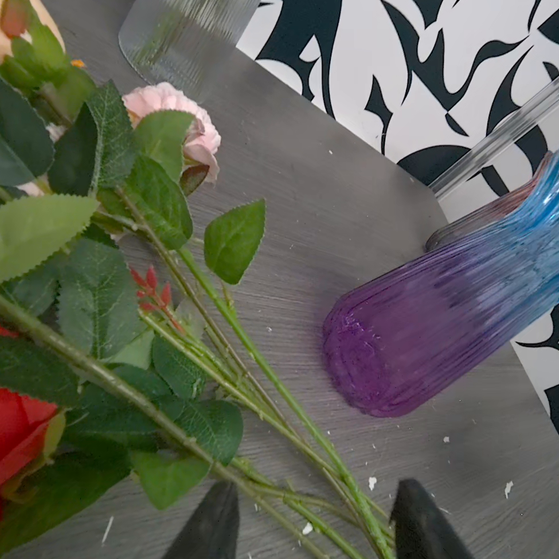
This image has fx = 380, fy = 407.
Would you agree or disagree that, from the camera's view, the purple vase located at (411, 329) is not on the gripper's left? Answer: Agree.
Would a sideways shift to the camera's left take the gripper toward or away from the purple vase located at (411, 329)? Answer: Away from.
